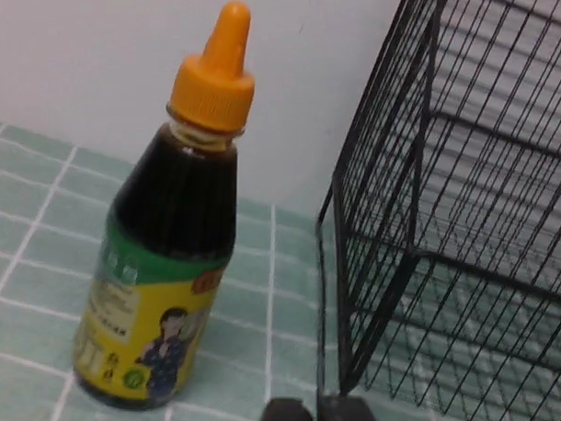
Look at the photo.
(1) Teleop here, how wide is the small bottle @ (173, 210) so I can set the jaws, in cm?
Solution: Approximately 5.0 centimeters
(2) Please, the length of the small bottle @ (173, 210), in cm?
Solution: Approximately 18.6 centimeters
